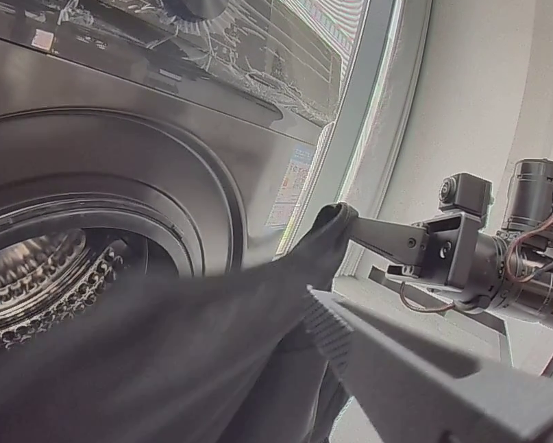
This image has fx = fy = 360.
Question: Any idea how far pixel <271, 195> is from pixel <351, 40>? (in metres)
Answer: 1.89 metres

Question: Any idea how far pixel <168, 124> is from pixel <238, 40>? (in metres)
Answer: 0.09 metres

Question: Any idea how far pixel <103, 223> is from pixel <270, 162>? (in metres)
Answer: 0.20 metres

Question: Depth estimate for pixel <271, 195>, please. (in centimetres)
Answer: 41 centimetres

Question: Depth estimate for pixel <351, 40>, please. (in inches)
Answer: 77 inches

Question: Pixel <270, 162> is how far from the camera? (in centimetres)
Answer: 38 centimetres

